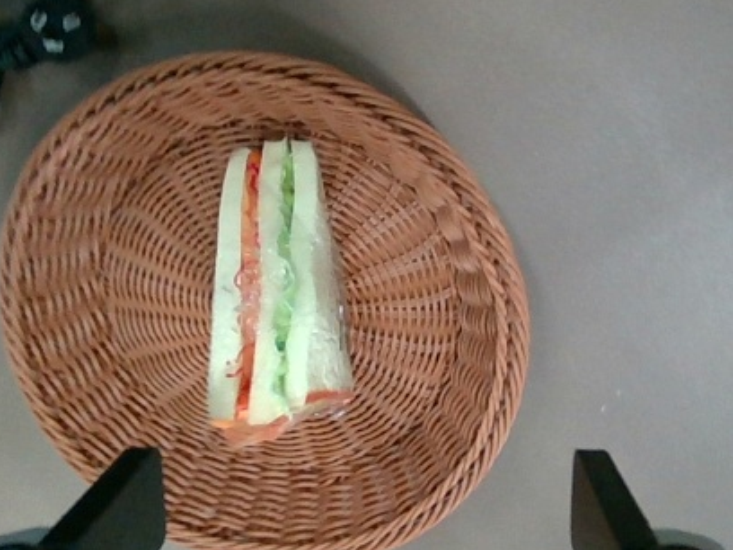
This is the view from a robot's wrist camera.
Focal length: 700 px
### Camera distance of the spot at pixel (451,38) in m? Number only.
0.364

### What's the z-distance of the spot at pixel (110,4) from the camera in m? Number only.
0.394

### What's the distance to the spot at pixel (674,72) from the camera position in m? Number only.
0.348

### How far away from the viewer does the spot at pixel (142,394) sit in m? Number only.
0.454

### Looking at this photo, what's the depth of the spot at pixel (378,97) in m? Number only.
0.328

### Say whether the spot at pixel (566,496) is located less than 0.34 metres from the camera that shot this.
Nope.

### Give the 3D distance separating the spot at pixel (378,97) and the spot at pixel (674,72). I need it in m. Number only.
0.159

